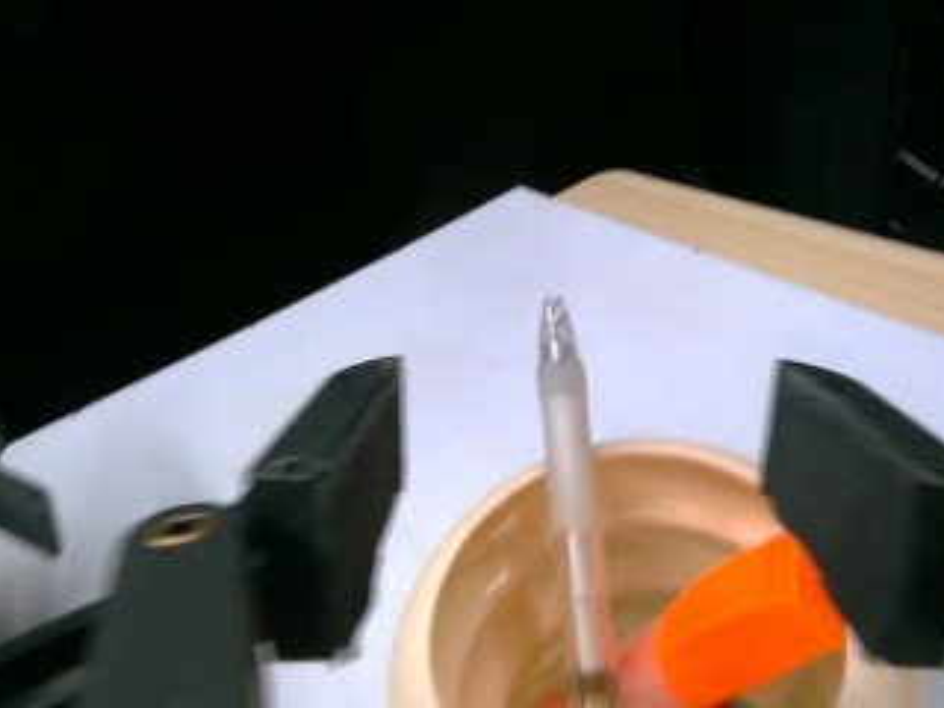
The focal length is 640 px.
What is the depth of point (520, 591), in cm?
16.8
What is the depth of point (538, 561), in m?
0.170
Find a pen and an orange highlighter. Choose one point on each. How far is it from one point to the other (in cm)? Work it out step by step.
Pen: pixel (561, 376), depth: about 14.8 cm
Orange highlighter: pixel (750, 623), depth: about 11.8 cm
Difference in the image plane: about 5.6 cm
Depth difference = 14.8 - 11.8 = 3.0 cm
Straight-line distance = sqrt(difference in the image plane^2 + depth difference^2) = sqrt(5.6^2 + 3.0^2) = 6.4 cm
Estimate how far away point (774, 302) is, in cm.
34.8
